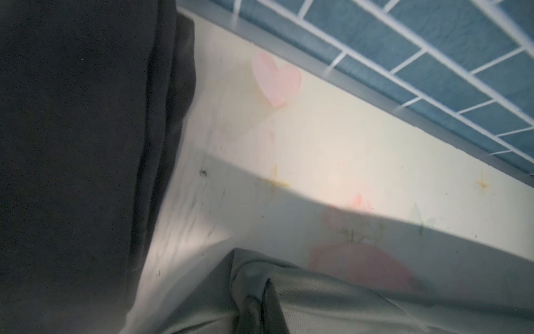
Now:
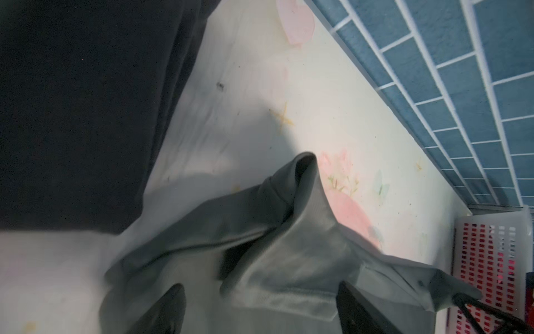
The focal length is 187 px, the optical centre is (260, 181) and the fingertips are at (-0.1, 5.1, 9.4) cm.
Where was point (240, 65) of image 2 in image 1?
[222, 146]
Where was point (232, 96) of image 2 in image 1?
[216, 178]
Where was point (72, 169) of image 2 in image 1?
[63, 303]
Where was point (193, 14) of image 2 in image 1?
[159, 133]
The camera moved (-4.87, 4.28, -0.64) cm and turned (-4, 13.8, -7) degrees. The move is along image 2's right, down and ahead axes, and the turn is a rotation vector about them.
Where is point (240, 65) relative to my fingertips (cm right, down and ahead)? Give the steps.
In image 1: (222, 146)
Lens distortion: small
With the camera's turn undone = (222, 146) rotated by (4, -13.8, 7) degrees = (177, 121)
Shift in x = 177 - 240 = -63 px
Pixels from centre = 177 - 260 = -83 px
Depth = (focal length × move right - pixels from centre × move ahead) / shift = (187 × (-4.87) - (-83) × (-0.64)) / (-63) = (-910.69 - 53.12) / (-63) = -963.81 / (-63) = 15.3 cm
Right of the camera ≈ -1.6 cm
Down from the camera ≈ -8.9 cm
From the fingertips = (right, down, depth) - fingertips = (-1.6, -8.9, 15.3) - (-0.1, 5.1, 9.4) = (-1.5, -14.0, 5.9) cm
Would the fingertips close on that exact spot? no
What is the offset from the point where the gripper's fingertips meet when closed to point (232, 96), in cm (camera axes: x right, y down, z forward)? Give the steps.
In image 1: (216, 178)
Lens distortion: small
With the camera's turn undone = (216, 178) rotated by (4, -13.8, 7) degrees = (166, 155)
Shift in x = 166 - 232 = -66 px
Pixels from centre = 166 - 260 = -94 px
Depth = (focal length × move right - pixels from centre × move ahead) / shift = (187 × (-4.87) - (-94) × (-0.64)) / (-66) = (-910.69 - 60.16) / (-66) = -970.85 / (-66) = 14.7 cm
Right of the camera ≈ -2.2 cm
Down from the camera ≈ -6.2 cm
From the fingertips = (right, down, depth) - fingertips = (-2.2, -6.2, 14.7) - (-0.1, 5.1, 9.4) = (-2.1, -11.3, 5.3) cm
Would the fingertips close on that exact spot? no
